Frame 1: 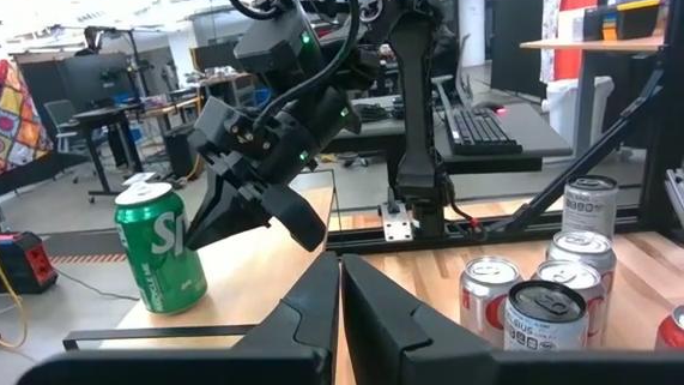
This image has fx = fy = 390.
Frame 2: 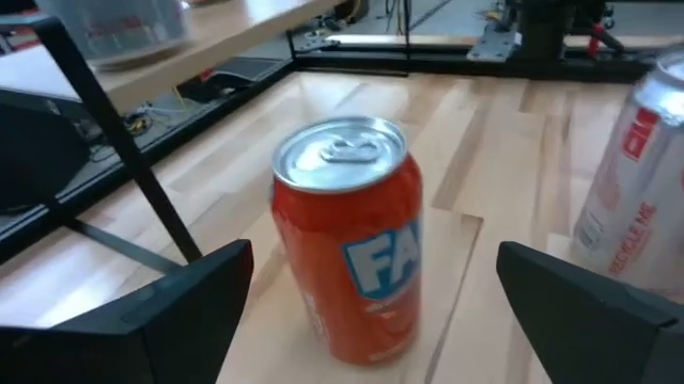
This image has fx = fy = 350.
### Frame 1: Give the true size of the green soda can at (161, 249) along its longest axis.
12.9 cm

